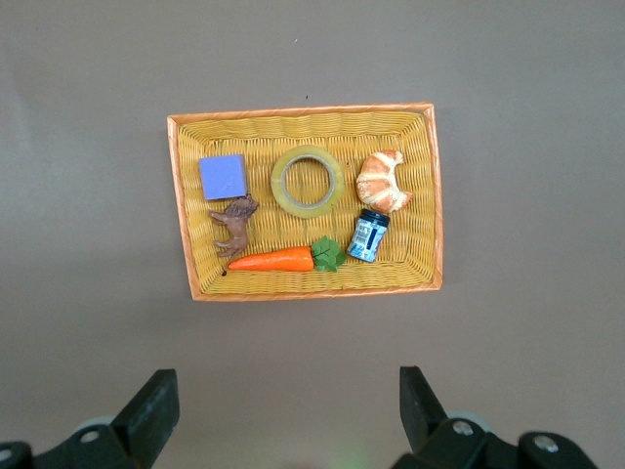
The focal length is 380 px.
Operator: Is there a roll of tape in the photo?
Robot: Yes, there is.
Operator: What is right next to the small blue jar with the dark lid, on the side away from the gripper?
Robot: The croissant.
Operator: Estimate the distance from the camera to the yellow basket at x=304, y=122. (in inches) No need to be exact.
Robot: 22 inches
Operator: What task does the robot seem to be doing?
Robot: It seems to be getting ready to pick up an item from the basket or put one in.
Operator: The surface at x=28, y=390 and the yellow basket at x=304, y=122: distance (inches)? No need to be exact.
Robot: 27 inches
